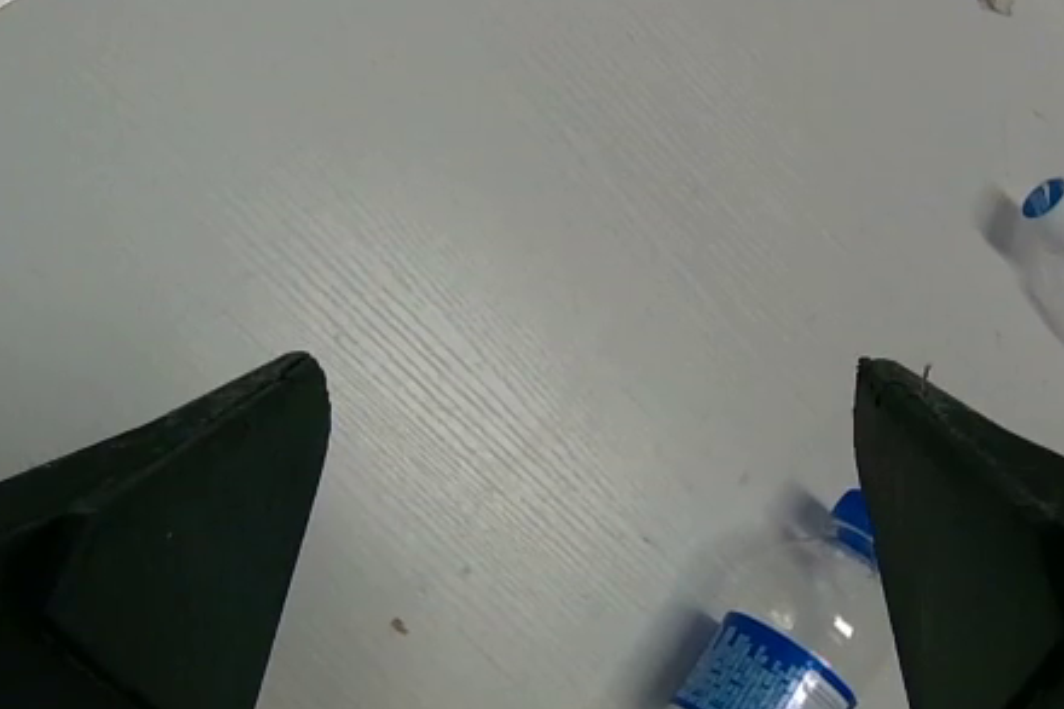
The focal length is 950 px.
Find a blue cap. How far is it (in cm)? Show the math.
Location: (845, 516)
Edge pixels: (848, 492), (856, 555)
Apparent size = √((856 - 848)² + (555 - 492)²) = 64 px
Physical size ≈ 2.6 cm
Distance = focal length · physical size / apparent size = 950 · 2.6 / 64 = 38.6 cm
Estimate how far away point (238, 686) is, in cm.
11.6
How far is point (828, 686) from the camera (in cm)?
34.2
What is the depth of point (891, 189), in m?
0.47
